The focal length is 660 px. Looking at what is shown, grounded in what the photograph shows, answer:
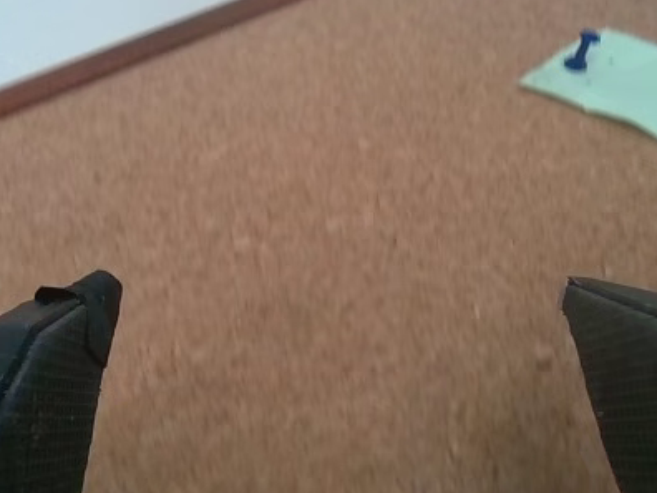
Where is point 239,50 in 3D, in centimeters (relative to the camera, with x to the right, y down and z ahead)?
(-3.4, -7.6, 25.0)

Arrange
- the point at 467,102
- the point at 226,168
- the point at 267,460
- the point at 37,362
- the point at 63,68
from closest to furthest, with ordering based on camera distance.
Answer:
the point at 37,362
the point at 267,460
the point at 226,168
the point at 467,102
the point at 63,68

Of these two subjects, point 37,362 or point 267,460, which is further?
point 267,460

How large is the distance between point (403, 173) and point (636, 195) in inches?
2.44

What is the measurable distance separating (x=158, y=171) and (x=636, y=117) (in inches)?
5.75

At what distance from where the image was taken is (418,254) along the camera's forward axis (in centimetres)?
16.6

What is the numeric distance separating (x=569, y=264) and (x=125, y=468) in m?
0.111

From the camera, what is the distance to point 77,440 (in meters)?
0.083

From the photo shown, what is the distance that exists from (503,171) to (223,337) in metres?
0.094

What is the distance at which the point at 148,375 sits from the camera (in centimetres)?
14.2

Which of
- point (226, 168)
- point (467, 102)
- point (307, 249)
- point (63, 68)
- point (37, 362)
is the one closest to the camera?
point (37, 362)

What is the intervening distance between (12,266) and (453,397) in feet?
0.385

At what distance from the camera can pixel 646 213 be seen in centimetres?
17.3

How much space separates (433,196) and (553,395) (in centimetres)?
6.6

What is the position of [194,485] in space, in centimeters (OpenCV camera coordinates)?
(-2.5, 4.6, 12.3)

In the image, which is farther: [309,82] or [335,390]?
[309,82]

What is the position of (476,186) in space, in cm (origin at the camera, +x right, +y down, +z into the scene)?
(4.1, -1.7, 18.4)

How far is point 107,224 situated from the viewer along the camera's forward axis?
0.179 metres

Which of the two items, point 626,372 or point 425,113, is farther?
point 425,113

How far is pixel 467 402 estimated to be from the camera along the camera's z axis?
0.442 feet

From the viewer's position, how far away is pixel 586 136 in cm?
19.9

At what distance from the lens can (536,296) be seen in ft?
0.506

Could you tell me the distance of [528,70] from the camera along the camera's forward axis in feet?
0.750
